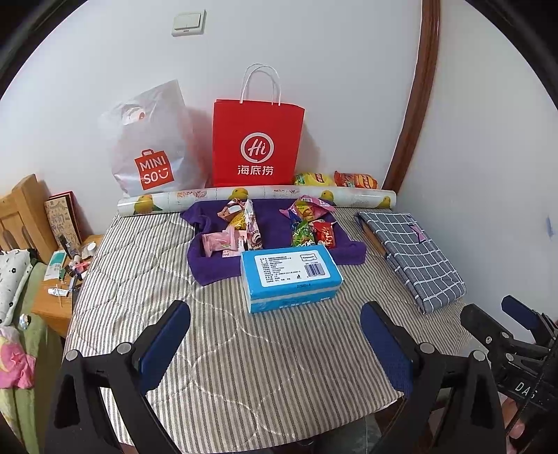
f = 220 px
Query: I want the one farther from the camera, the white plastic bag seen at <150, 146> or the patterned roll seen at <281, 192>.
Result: The patterned roll
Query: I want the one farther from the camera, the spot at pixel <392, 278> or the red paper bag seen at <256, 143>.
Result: The red paper bag seen at <256, 143>
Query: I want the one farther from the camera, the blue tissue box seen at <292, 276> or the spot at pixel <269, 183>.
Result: The spot at pixel <269, 183>
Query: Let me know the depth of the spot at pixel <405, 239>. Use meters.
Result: 0.521 m
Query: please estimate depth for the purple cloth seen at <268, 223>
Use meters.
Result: 0.518 m
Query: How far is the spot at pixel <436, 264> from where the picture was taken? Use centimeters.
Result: 46.3 cm
